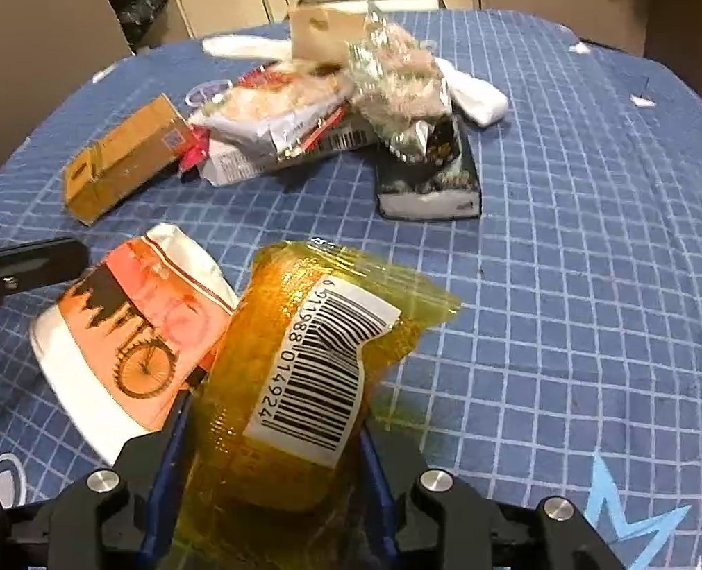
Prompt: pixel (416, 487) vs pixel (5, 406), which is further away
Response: As for pixel (416, 487) and pixel (5, 406), the farther away is pixel (5, 406).

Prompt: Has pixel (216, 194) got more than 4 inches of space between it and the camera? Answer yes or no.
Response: Yes

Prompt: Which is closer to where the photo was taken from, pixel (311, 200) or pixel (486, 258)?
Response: Of pixel (311, 200) and pixel (486, 258), the camera is closer to pixel (486, 258).

